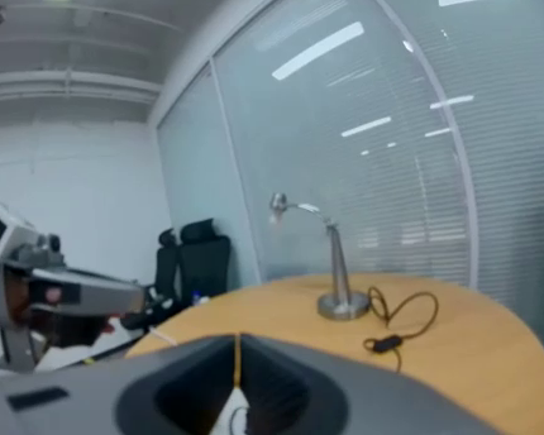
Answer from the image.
is the lamp at [337, 277] further away than 30 cm from cam
(Y/N)
Y

is the spot at [114, 243] further away than 70 cm from cam
(Y/N)
Y

is the spot at [148, 142] further away than 160 cm from cam
(Y/N)
Y

is the spot at [314, 263] further away than 200 cm from cam
(Y/N)
N

